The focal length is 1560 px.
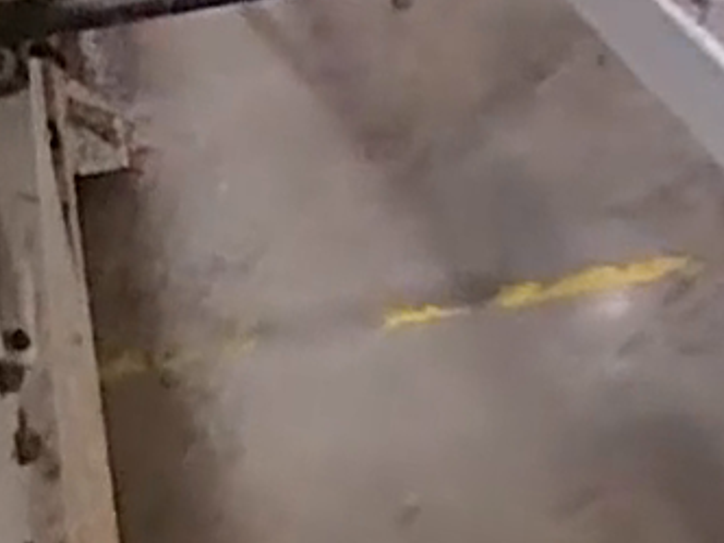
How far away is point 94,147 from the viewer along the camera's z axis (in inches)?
101.26

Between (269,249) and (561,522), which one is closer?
(561,522)

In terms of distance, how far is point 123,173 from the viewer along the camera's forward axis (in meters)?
2.57

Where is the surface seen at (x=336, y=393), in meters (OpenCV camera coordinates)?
(-0.037, 0.171, 2.213)

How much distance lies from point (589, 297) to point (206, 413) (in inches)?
22.15

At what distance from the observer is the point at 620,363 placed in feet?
7.08

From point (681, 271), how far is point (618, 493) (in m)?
0.54

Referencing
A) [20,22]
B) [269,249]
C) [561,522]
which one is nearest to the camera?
[20,22]

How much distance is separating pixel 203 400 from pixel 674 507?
2.208 feet

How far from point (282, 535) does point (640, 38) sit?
1.21 metres

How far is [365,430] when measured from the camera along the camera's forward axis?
217.4 centimetres

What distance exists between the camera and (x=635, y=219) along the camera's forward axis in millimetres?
2555

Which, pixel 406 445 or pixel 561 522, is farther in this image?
pixel 406 445

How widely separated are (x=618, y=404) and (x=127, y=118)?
42.83 inches

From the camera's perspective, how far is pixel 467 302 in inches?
88.84

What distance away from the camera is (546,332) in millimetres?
2192

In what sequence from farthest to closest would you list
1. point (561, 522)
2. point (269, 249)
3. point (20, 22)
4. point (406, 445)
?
point (269, 249), point (406, 445), point (561, 522), point (20, 22)

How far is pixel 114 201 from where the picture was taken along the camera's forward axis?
2.50 m

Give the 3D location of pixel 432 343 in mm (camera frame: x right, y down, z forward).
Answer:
(97, 99, 2211)

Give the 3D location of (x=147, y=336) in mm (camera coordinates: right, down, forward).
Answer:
(-309, 95, 2236)

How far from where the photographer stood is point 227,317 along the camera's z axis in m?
2.28

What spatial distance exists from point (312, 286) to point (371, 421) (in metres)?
0.26
